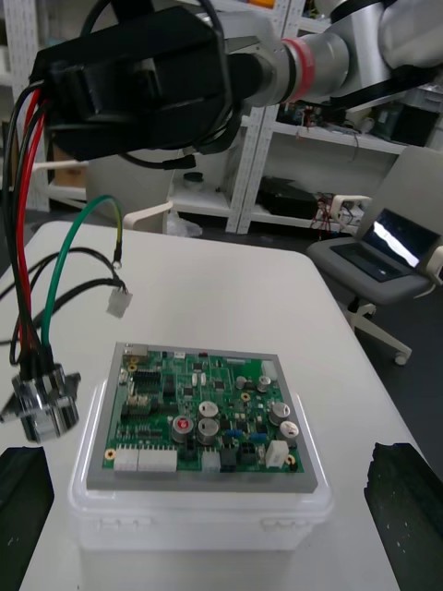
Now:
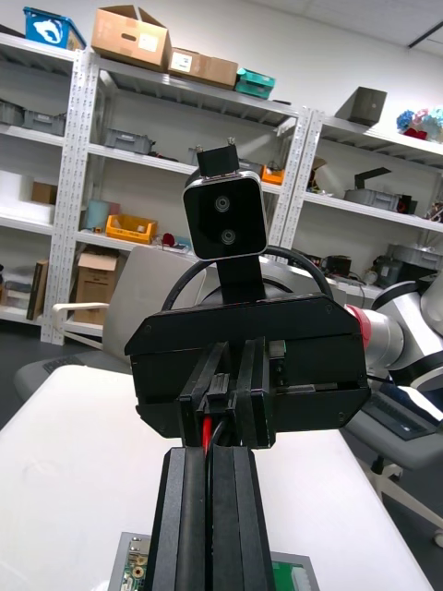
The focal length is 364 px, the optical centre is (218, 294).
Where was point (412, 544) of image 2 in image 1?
[375, 364]
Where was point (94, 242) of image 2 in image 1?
hidden
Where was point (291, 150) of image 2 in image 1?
out of view
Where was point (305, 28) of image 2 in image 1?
out of view
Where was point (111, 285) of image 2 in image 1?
hidden
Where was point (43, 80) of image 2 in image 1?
out of view
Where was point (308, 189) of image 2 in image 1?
[305, 13]
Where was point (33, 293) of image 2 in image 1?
[6, 156]
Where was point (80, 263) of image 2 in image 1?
hidden
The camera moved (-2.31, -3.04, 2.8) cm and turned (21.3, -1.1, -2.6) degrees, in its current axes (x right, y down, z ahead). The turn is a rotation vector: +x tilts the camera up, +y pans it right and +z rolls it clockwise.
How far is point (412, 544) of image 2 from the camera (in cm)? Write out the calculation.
Same point in image 1: (375, 364)
Lens distortion: too large to triangulate
Estimated depth ≈ 141.5 cm
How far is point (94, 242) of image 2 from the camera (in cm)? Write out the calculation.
Same point in image 1: hidden, so can't triangulate
Estimated depth ≈ 234.5 cm
